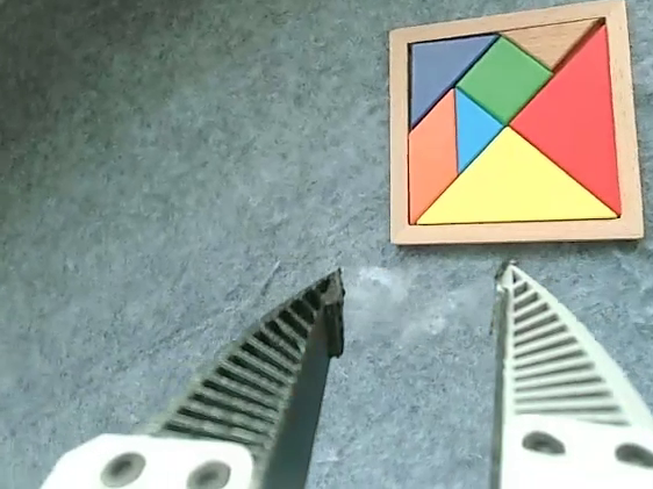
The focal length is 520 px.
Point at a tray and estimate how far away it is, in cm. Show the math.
Pixel: (517, 231)
Edges: (389, 125), (634, 119)
Size in the image = √((634 − 389)² + (125 − 119)²) = 245 px
Actual size ≈ 11.9 cm
Depth = focal length × actual size ÷ size in the image = 520 × 11.9 ÷ 245 = 25.3 cm
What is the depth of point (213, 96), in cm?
33.0
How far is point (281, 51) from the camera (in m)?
0.322
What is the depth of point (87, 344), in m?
0.330
